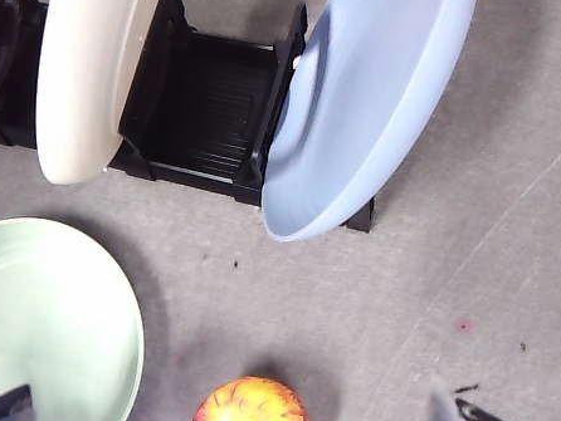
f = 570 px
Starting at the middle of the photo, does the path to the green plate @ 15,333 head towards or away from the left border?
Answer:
Towards.
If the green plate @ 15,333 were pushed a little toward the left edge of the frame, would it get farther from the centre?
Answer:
Yes.
